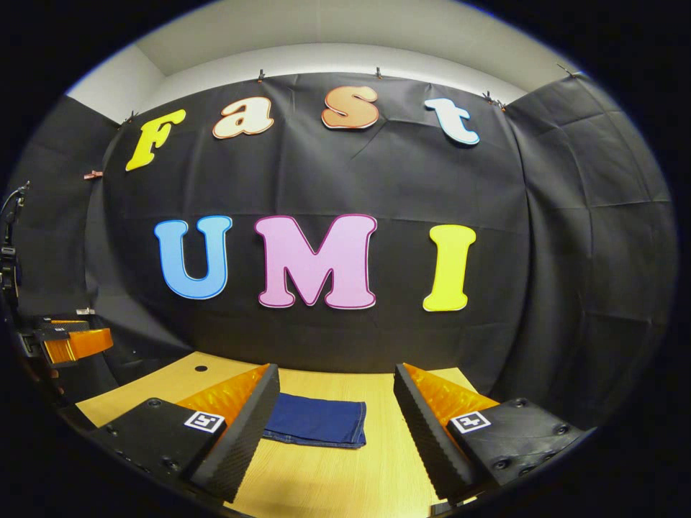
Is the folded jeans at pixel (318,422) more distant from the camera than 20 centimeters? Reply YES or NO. YES
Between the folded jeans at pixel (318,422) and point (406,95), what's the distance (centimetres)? 127.5 centimeters
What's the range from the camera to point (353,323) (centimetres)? 72.8 centimeters
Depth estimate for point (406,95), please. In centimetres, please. 67.0 centimeters
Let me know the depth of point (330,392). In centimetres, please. 65.1 centimeters
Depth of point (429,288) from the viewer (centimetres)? 71.1 centimeters
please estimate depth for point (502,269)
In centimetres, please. 71.2 centimeters
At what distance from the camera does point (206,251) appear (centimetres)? 68.2 centimeters
